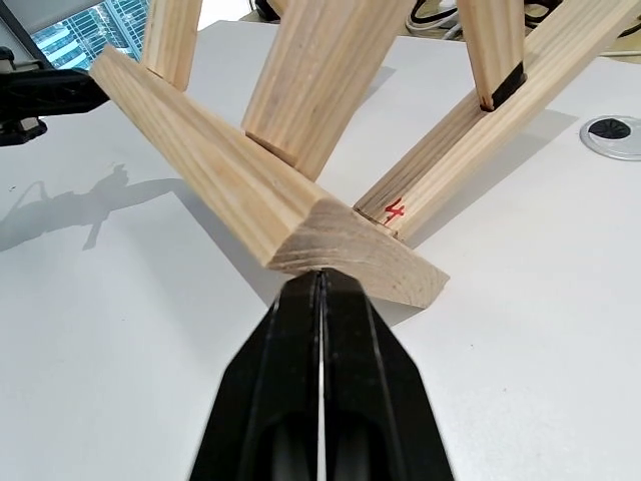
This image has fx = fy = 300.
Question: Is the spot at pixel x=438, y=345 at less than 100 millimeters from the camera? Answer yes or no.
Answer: no

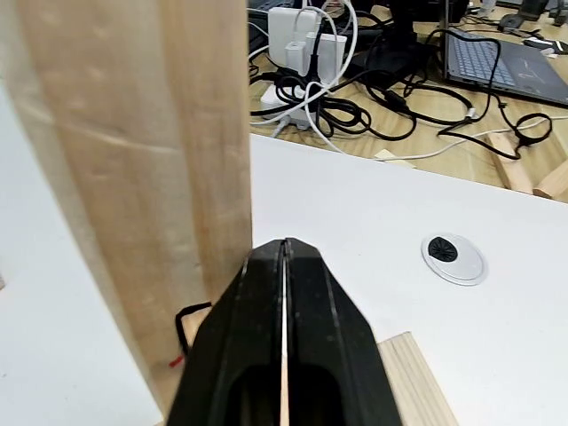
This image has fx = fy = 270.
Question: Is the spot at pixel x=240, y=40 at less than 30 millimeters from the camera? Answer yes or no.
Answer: no

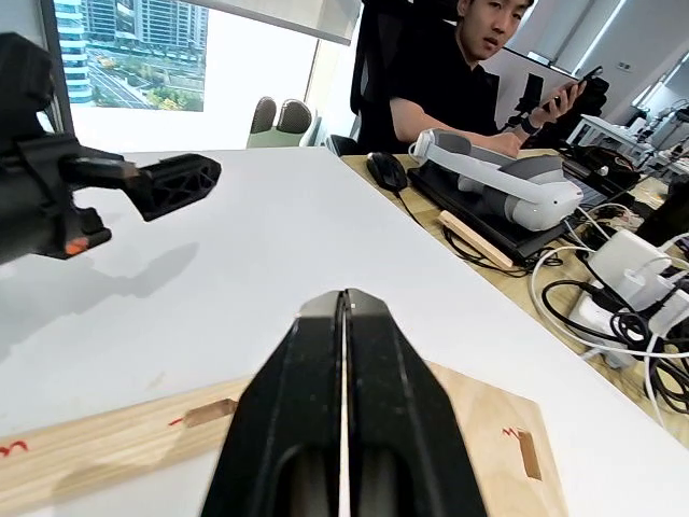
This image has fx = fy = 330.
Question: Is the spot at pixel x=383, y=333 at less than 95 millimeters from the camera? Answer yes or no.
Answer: yes

